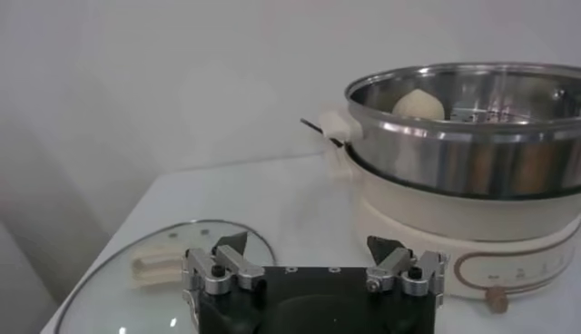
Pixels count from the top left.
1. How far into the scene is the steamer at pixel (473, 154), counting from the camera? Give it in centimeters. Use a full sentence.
Seen from the camera, the steamer at pixel (473, 154) lies at a depth of 24.5 centimetres.
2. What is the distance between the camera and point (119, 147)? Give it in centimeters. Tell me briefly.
The camera's distance to point (119, 147) comes out to 68.3 centimetres.
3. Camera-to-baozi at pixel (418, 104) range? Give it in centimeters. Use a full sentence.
Looking through the camera, the baozi at pixel (418, 104) is about 41.0 centimetres away.
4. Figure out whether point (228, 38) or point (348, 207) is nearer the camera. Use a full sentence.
Of point (348, 207) and point (228, 38), the shallower in depth is point (348, 207).
